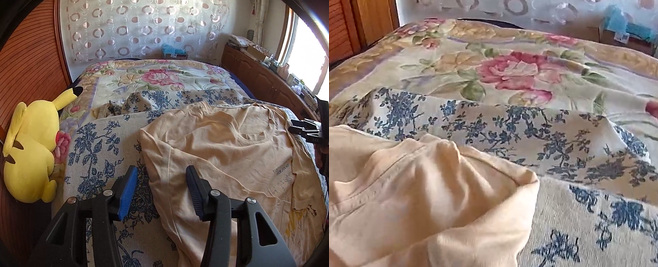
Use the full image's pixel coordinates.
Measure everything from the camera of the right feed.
The blue-flowered cover at (657, 257) has a depth from the camera of 0.12 meters.
Seen from the camera, of the surface at (514, 253) and the surface at (433, 170) the further one is the surface at (433, 170).
A string stretched from the surface at (552, 19) to the blue-flowered cover at (657, 257) would measure 1.80 meters.
In the real scene, the surface at (514, 253) and the surface at (433, 170) are separated by 0.07 meters, point to point.
